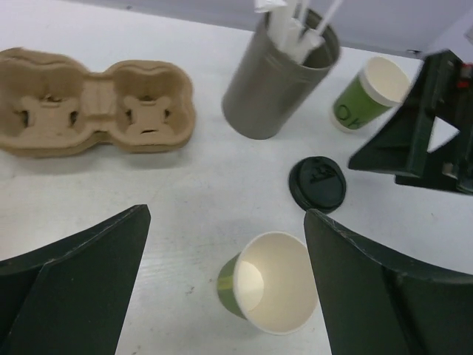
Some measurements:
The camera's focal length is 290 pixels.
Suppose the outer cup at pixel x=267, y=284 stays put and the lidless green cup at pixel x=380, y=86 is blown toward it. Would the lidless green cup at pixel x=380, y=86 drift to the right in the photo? no
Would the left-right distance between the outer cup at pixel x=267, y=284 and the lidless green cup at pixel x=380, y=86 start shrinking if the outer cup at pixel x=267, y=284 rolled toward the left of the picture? no
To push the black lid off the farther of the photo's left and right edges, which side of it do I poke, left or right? right
